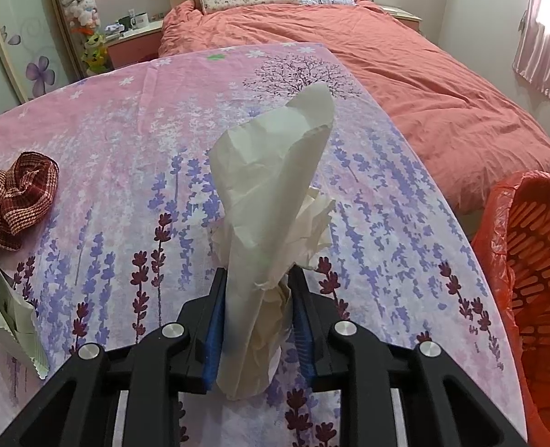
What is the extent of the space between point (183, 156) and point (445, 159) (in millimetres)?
593

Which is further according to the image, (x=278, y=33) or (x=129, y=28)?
(x=129, y=28)

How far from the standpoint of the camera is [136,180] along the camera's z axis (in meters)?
0.169

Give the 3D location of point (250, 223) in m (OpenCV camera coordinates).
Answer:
(-0.008, 0.000, 0.090)

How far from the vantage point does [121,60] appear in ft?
4.795

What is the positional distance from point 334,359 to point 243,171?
0.070 m

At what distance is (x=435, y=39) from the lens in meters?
2.145

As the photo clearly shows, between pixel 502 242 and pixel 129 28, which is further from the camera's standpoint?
pixel 129 28

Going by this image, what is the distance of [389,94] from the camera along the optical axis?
2.431 feet

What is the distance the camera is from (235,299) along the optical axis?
0.091 meters

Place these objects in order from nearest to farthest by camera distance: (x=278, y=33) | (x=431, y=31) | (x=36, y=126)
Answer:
1. (x=36, y=126)
2. (x=278, y=33)
3. (x=431, y=31)

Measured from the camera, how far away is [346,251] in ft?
0.455

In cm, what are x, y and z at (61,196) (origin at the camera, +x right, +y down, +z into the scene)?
(-15.4, -1.7, 16.2)

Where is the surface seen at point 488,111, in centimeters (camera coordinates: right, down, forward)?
(75.5, -37.5, 72.3)

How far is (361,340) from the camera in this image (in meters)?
0.071

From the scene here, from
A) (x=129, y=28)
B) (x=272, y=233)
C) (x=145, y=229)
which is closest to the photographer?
(x=272, y=233)

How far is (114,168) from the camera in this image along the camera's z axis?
0.581 feet

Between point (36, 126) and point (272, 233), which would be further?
point (36, 126)

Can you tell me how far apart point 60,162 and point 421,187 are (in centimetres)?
27.8

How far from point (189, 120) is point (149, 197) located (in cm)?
8.2

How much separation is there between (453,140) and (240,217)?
71.7 cm

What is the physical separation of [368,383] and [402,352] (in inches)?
0.81

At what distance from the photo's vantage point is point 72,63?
1527 millimetres
